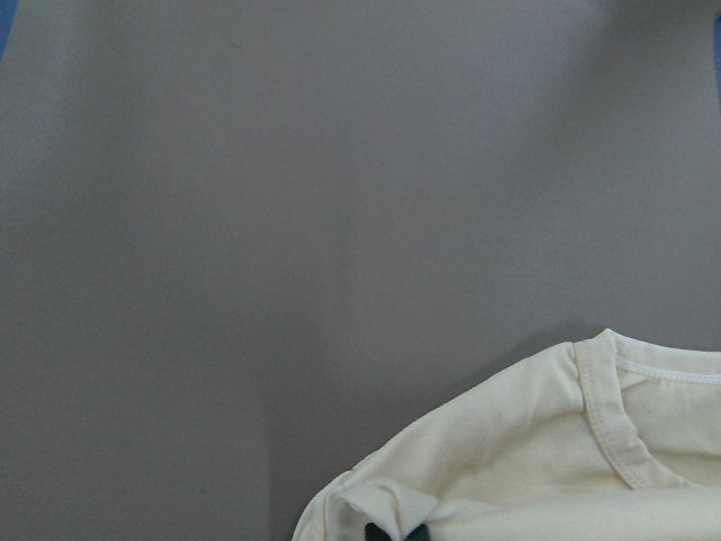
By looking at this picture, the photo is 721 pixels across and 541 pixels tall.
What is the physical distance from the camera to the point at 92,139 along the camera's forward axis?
0.841 ft

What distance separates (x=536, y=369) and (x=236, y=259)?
150 mm

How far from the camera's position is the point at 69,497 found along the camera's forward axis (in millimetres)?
214

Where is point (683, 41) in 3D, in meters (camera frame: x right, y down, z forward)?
(0.189, -0.136, 0.305)

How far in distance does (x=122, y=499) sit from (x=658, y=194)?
29.5cm

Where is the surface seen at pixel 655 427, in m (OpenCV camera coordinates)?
(0.136, 0.072, 0.243)

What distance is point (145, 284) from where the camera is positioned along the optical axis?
9.44 inches

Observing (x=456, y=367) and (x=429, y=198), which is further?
(x=429, y=198)

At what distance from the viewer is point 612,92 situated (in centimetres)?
29.1

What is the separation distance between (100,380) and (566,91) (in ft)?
0.905

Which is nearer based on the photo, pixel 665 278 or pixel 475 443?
pixel 475 443

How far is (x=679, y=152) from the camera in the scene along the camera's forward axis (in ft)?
0.932

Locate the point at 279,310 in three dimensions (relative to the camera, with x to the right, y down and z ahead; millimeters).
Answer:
(-37, 17, 242)

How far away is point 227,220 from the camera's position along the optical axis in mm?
252

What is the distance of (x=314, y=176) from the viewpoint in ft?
0.858

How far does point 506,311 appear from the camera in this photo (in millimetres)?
252

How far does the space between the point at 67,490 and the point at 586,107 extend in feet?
1.023

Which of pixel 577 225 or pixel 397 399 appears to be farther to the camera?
pixel 577 225

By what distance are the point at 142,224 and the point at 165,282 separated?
31 millimetres

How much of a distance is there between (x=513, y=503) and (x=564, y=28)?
0.256m

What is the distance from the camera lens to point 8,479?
21.3 cm
